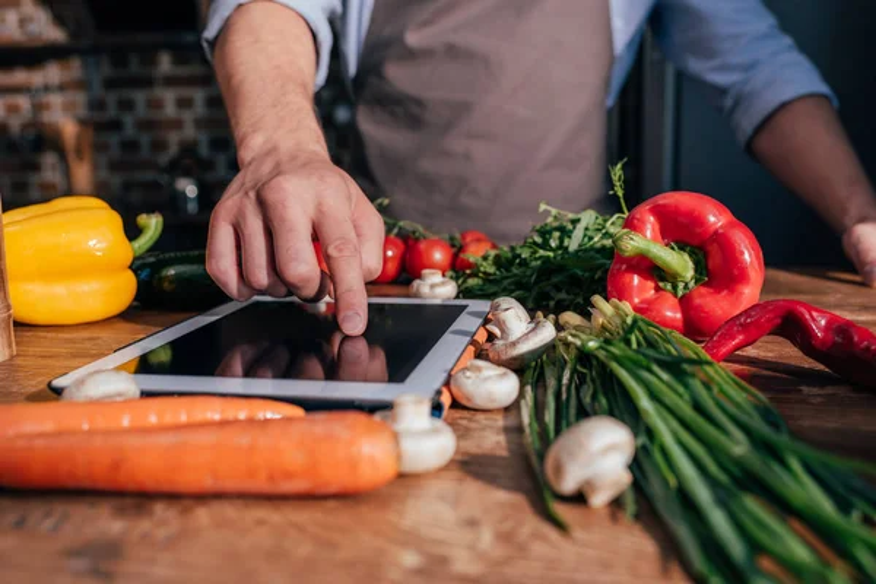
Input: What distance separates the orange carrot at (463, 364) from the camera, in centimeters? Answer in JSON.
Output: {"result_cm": 56.4}
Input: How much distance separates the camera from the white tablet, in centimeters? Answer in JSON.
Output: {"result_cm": 56.7}
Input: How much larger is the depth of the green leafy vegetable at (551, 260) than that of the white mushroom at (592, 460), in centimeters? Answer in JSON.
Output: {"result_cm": 29.3}
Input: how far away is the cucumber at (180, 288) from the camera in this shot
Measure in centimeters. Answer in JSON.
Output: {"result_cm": 77.7}
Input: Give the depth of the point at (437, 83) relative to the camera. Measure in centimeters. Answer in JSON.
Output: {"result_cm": 100.1}
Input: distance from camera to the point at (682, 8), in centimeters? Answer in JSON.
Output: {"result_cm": 104.8}
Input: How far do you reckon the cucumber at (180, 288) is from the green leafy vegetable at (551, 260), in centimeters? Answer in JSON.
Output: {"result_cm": 26.5}
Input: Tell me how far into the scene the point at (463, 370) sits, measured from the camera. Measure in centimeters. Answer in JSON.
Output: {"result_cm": 53.9}
